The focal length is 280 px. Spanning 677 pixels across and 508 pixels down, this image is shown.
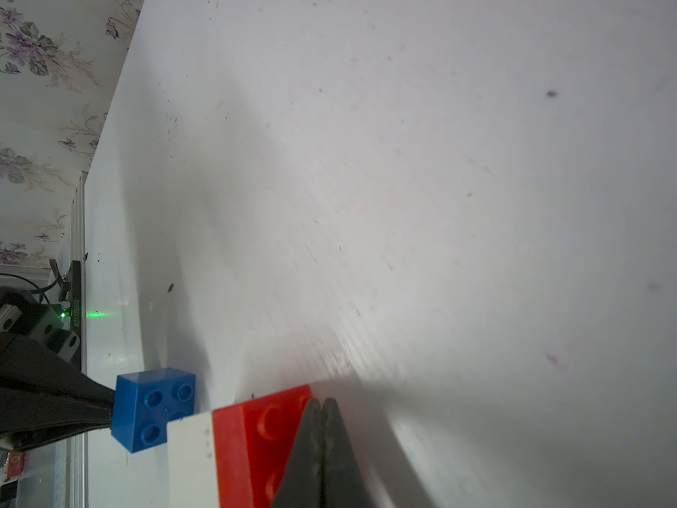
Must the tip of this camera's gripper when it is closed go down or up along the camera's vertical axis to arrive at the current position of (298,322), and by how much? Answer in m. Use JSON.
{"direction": "up", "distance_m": 0.024}

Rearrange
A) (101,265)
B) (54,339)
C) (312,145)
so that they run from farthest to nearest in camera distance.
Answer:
(101,265)
(54,339)
(312,145)

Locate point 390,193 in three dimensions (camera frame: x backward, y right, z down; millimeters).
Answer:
(-98, 17, -19)

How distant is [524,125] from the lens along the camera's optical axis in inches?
3.09

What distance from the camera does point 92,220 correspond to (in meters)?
0.410

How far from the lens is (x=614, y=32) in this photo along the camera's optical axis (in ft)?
0.232

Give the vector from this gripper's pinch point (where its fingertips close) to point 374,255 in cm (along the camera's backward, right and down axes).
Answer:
(-0.4, 1.9, -5.0)

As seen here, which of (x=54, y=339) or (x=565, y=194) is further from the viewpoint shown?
(x=54, y=339)

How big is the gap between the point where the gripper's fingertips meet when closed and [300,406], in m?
0.006

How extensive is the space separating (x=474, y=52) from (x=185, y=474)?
0.507ft

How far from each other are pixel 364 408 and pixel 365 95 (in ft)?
0.346

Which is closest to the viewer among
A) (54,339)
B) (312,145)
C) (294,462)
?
(294,462)

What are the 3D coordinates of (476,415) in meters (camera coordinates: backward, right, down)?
(-0.078, 0.035, 0.039)

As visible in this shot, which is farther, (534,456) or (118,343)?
(118,343)

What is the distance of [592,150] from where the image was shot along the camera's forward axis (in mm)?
70

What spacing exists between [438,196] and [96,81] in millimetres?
642

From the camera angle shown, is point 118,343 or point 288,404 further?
point 118,343

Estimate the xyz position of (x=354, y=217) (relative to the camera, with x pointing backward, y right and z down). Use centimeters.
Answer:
(-10.5, 0.5, -1.2)

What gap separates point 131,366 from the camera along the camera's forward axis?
0.750 ft

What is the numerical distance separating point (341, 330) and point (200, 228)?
124 millimetres

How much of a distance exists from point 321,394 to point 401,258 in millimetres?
56

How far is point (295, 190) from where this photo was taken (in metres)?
0.126

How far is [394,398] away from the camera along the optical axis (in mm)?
91

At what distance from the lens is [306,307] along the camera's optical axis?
0.376 ft

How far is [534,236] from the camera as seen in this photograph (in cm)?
7.4

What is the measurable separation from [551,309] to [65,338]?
259 mm

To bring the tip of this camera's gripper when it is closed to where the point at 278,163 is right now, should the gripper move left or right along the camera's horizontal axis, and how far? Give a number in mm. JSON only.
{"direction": "left", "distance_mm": 22}
